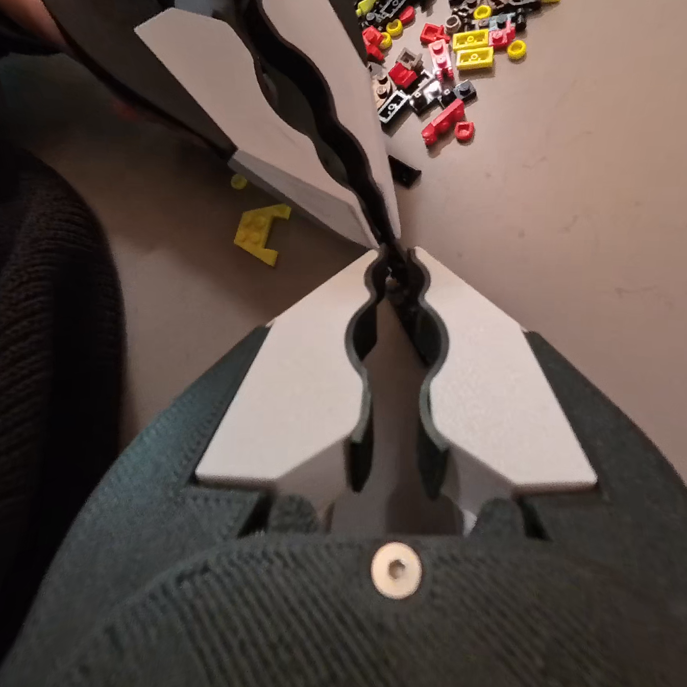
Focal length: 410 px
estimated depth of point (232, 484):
7.0 centimeters.
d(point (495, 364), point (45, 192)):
25.3 centimeters.
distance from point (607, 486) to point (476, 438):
2.1 centimeters.
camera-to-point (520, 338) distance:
8.8 centimeters.
